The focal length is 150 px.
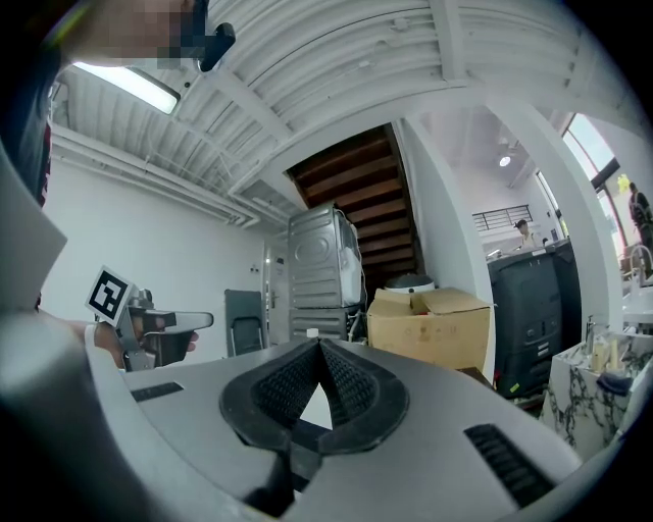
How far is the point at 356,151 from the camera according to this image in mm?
1427

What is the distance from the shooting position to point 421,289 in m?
1.30

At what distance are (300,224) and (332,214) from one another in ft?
1.00

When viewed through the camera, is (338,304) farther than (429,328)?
Yes

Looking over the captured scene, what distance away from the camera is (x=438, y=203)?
100.5 cm

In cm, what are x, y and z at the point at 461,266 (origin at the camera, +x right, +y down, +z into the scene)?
(84.6, 3.9, 78.2)

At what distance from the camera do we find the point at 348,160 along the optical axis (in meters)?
1.54

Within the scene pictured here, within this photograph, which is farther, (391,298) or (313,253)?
(313,253)

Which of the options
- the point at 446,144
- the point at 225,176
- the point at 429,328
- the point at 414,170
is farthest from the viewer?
the point at 225,176

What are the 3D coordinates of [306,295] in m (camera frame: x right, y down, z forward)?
(-0.151, 0.269, 1.166)

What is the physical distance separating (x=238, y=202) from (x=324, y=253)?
1692mm

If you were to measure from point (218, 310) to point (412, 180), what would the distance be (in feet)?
10.14

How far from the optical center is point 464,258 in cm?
72.3

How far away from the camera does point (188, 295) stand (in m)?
1.54

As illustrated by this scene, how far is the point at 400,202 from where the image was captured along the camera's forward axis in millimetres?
1772

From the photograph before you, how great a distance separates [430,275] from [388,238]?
32.24 inches

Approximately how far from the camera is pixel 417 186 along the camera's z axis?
1513 millimetres

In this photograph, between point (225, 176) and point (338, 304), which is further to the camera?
point (225, 176)

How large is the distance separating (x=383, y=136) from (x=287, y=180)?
1194 mm

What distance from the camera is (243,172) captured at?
1.68 metres

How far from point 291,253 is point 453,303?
117.8 centimetres

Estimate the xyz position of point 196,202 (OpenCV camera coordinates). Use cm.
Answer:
(-184.2, -82.6, 173.1)

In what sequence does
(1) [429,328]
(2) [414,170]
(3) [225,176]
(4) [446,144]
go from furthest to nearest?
(3) [225,176], (2) [414,170], (4) [446,144], (1) [429,328]
